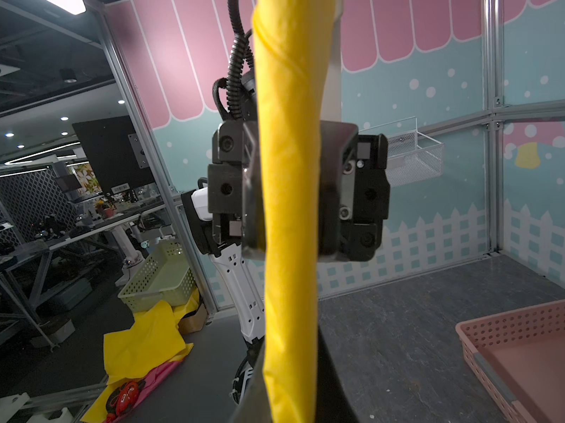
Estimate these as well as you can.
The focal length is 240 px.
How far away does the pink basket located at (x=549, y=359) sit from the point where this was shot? It's roughly 43.9 centimeters from the lens.
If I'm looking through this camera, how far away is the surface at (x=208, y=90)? 69.6 centimeters.
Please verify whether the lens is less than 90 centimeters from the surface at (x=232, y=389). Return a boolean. True
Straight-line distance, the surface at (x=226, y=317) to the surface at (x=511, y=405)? Estimated: 72.8 centimeters.
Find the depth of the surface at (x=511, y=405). About 34.6 centimeters from the camera.
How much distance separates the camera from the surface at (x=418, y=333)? Maybe 57.5 centimeters.
